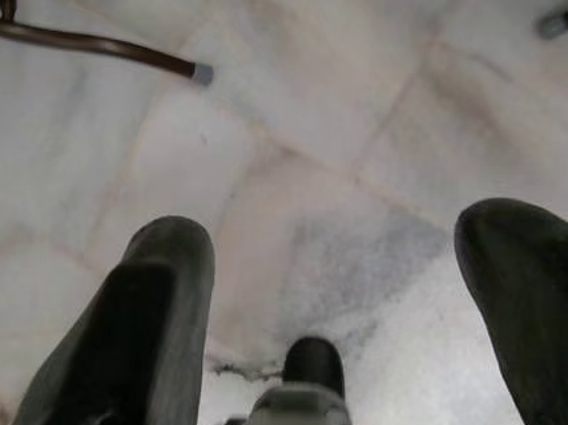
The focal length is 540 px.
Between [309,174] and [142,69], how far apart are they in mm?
253

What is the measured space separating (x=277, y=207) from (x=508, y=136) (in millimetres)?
286

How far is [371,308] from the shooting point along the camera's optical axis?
2.056 ft

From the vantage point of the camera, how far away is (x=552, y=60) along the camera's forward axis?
0.64 m

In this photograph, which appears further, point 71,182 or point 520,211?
point 71,182

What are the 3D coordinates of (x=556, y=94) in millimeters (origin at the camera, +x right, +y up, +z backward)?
(321, 139, -636)

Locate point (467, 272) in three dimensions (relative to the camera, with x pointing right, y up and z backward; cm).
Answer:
(3.4, -1.1, -10.1)

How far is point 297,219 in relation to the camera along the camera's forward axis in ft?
2.12

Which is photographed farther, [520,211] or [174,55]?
[174,55]

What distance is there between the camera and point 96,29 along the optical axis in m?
0.70

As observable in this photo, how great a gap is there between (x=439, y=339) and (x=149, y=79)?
474mm

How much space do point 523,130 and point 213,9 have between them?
1.336 feet

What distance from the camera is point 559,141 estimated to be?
63.1 centimetres

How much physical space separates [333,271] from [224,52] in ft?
1.00

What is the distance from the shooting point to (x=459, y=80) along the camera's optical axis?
647mm

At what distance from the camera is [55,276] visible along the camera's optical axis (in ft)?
2.20

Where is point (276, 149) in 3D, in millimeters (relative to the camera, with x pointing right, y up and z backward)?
(-10, 77, -658)

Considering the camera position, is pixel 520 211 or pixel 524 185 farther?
pixel 524 185

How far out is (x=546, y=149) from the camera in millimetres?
631

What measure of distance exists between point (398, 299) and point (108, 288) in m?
0.58

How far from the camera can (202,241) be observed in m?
0.10
